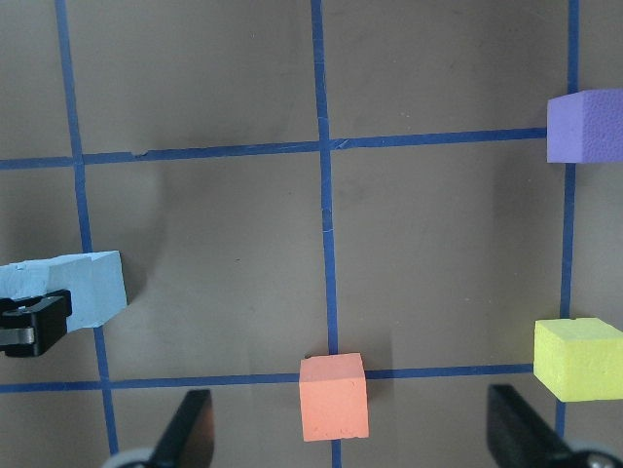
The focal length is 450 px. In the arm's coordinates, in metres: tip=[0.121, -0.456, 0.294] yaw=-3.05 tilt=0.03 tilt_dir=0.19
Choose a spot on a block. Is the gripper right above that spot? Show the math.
Block: pixel (332, 380)
Where the gripper would land: (336, 263)
Error right in the image ≈ -0.006 m
Error up in the image ≈ -0.099 m
Image right, in the arm's axes = (cos(yaw), sin(yaw)) = (cos(-3.05), sin(-3.05)) = (-0.996, -0.091)
Image up, in the arm's axes = (-sin(yaw), cos(yaw)) = (0.091, -0.996)
Move = error right × image right + error up × image up = -0.006 × (-0.996, -0.091) + (-0.099) × (0.091, -0.996) = (-0.003, 0.099) m
Goal = tip + move = (0.121, -0.456) + (-0.003, 0.099) = (0.118, -0.357) m
Distance to move = √((-0.003)² + 0.099²) = 0.099 m
Lined up (within 0.02 m)? 0.099 ≥ 0.02, so no
